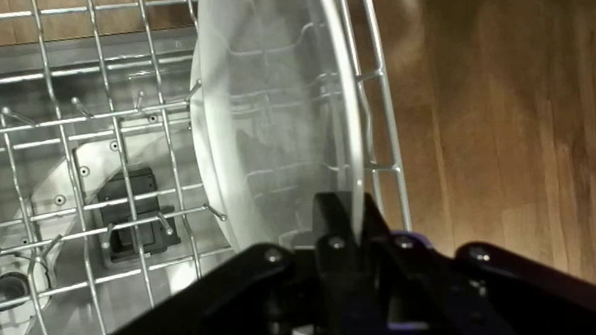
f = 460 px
the point at 438,264 depth estimate: 12 cm.
the point at 359,305 z distance from camera: 9 cm.
camera-to-point at 500,4 distance: 120 cm.
nearest to cam (the point at 132,203|the point at 586,250): The point at 132,203.
the point at 105,249 depth: 38 cm.
